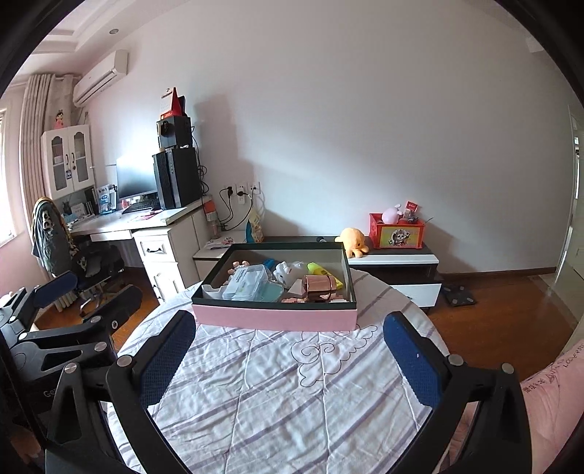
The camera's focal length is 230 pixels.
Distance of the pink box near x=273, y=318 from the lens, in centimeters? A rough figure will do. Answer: approx. 35 centimeters
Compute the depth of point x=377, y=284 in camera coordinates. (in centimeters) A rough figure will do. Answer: approx. 45 centimeters
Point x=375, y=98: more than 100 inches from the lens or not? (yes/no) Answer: no
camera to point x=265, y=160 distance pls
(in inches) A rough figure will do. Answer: approx. 54 inches
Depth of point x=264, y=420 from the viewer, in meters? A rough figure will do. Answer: approx. 0.21 meters
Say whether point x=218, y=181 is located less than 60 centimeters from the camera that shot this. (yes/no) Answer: no
